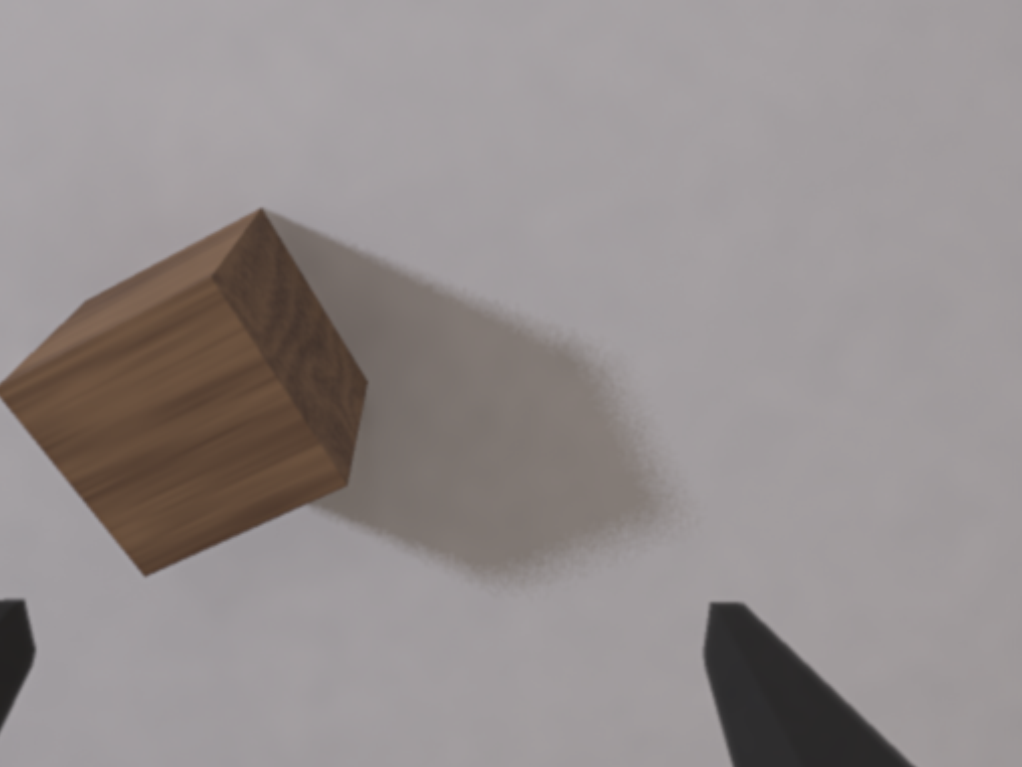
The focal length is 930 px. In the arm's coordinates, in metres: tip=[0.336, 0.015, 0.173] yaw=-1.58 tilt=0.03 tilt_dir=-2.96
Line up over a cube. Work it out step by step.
Cube: pixel (196, 397)
Spot straight below the gripper: (418, 227)
Gap right in the image ≈ -0.049 m
Gap up in the image ≈ -0.022 m
Image right, in the arm's axes = (cos(yaw), sin(yaw)) = (cos(-1.58), sin(-1.58)) = (-0.009, -1.000)
Image up, in the arm's axes = (-sin(yaw), cos(yaw)) = (1.000, -0.009)
Move = gap right × image right + gap up × image up = -0.049 × (-0.009, -1.000) + (-0.022) × (1.000, -0.009) = (-0.022, 0.049) m
New position = tip + move = (0.336, 0.015) + (-0.022, 0.049) = (0.314, 0.064) m
Length of the move = √((-0.022)² + 0.049²) = 0.054 m
Lined up to begin with (within 0.02 m)? 0.054 ≥ 0.02, so no
